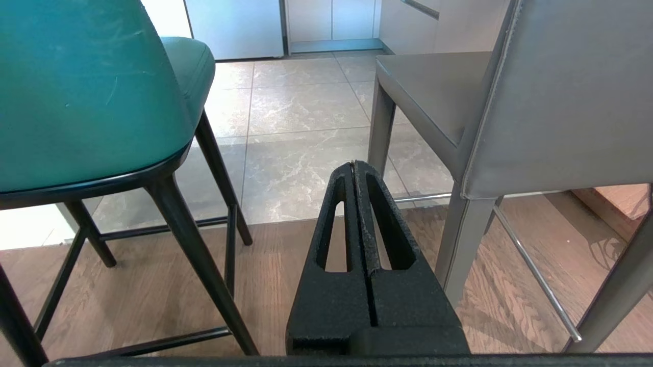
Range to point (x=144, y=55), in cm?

32.8 centimeters, roughly.

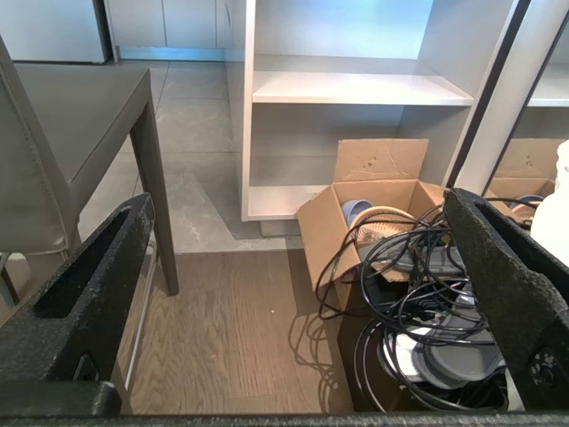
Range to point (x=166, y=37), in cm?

232.2 centimeters, roughly.

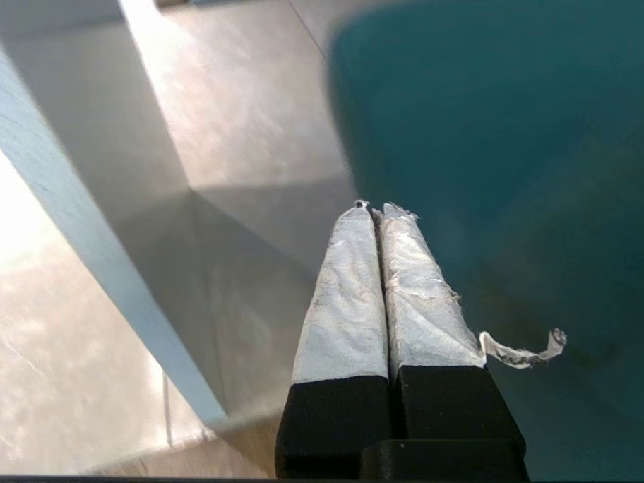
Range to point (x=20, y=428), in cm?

75.2 centimeters, roughly.

